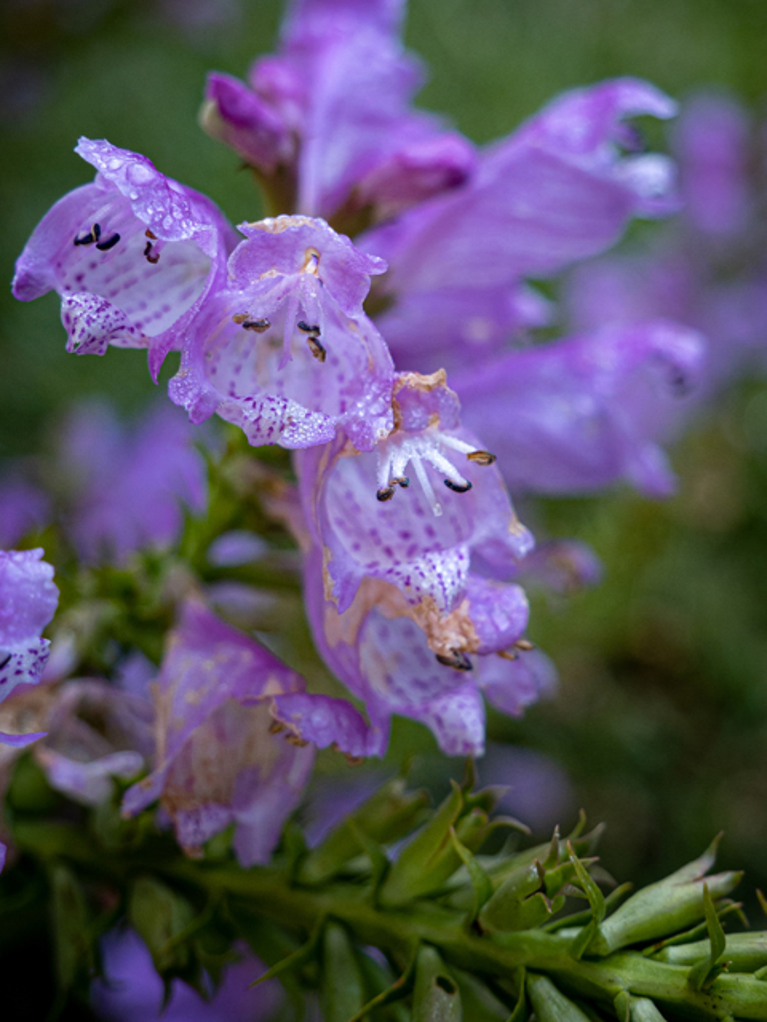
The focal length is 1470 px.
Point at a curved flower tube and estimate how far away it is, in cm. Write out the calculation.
Pixel: (125, 257)
Opposite edges: (67, 350), (170, 181)
Size in the image = sqrt((170 - 67)^2 + (350 - 181)^2) = 198 px
Real size ≈ 1.1 cm
Depth = focal length * real size / size in the image = 1470 * 1.1 / 198 = 8.2 cm
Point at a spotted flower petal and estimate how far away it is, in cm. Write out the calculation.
Pixel: (229, 738)
Opposite edges: (219, 620), (245, 863)
Size in the image = sqrt((245 - 219)^2 + (863 - 620)^2) = 244 px
Real size ≈ 1.4 cm
Depth = focal length * real size / size in the image = 1470 * 1.4 / 244 = 8.4 cm
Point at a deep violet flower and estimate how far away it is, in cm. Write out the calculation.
Pixel: (516, 225)
Opposite edges: (389, 340), (667, 98)
Size in the image = sqrt((667 - 389)^2 + (340 - 98)^2) = 369 px
Real size ≈ 2.6 cm
Depth = focal length * real size / size in the image = 1470 * 2.6 / 369 = 10.4 cm
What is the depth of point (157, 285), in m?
0.088
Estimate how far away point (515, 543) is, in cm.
8.3
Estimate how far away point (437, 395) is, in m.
0.081
